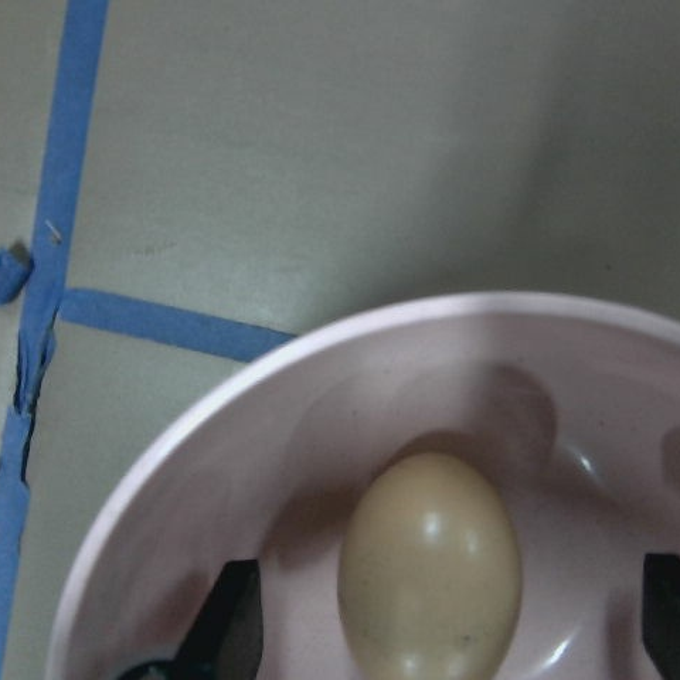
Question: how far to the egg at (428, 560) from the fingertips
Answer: Distance is 0.8 inches.

